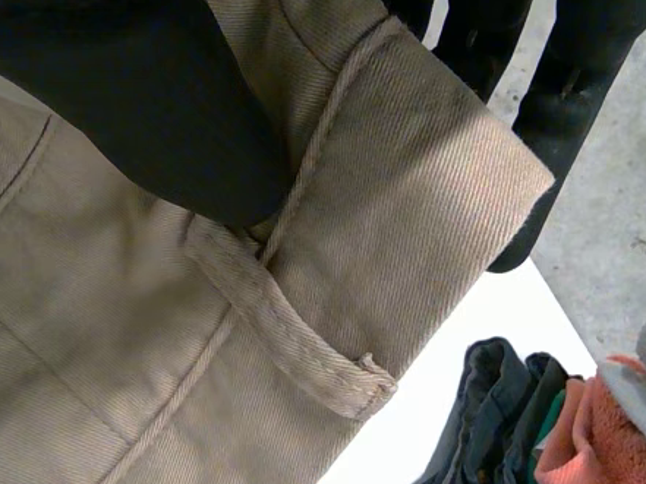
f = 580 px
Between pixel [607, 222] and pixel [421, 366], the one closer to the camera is pixel [421, 366].
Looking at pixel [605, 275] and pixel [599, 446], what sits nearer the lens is pixel [599, 446].
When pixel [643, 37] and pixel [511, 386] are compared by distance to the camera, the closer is pixel [511, 386].
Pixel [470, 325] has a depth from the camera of 448 mm.
